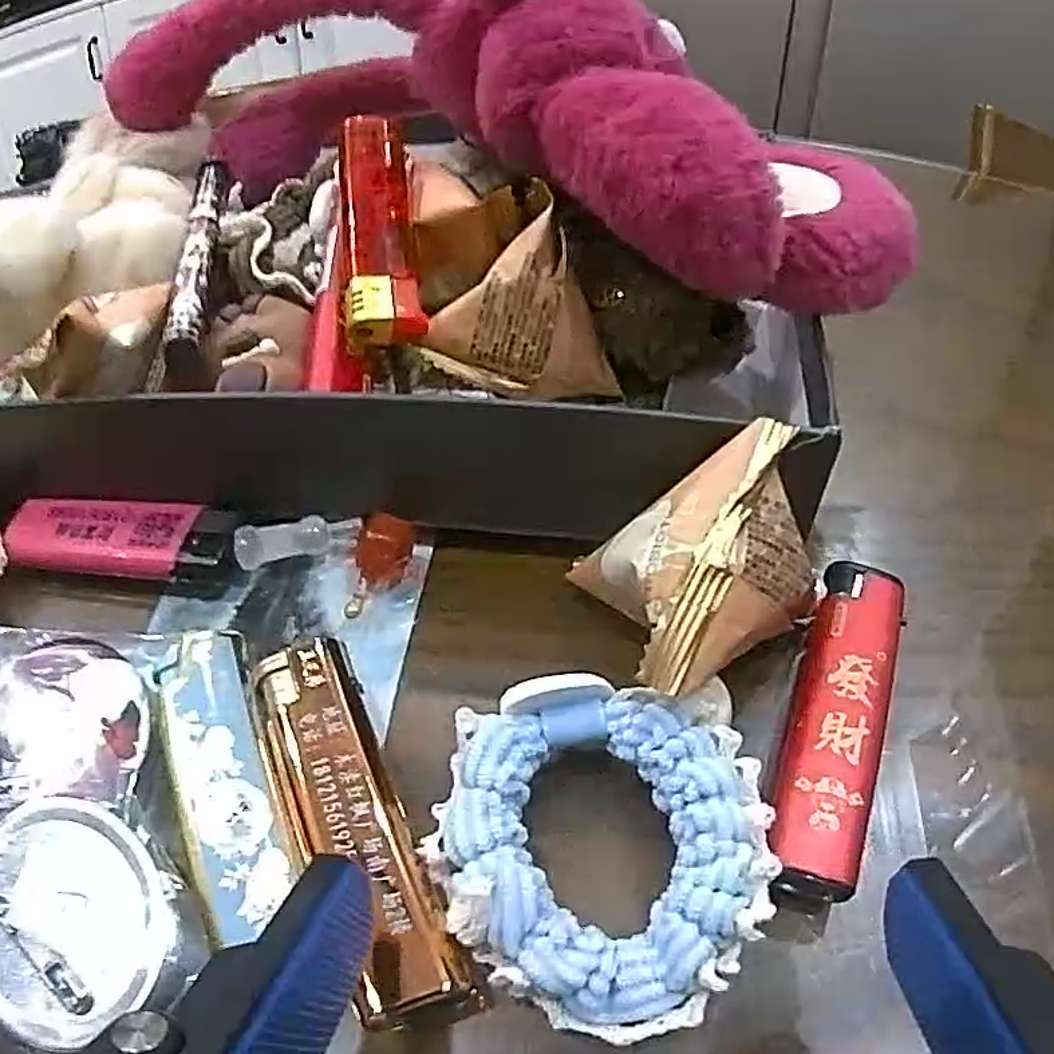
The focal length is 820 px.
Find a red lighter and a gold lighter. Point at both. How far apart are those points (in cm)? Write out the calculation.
Red lighter: at (836, 739), depth ~ 15.9 cm
Gold lighter: at (360, 826), depth ~ 14.1 cm
Offset in the image plane ~ 9.1 cm
Depth offset = 15.9 - 14.1 = 1.8 cm
Total distance = sqrt(offset in the image plane**2 + depth offset**2) = sqrt(9.1**2 + 1.8**2) = 9.3 cm
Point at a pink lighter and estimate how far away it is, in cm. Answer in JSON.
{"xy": [99, 539], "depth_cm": 18.2}
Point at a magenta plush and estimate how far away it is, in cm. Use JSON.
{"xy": [628, 130], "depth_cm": 16.5}
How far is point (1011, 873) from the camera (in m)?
0.157
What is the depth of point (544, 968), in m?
0.128
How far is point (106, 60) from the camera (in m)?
1.142
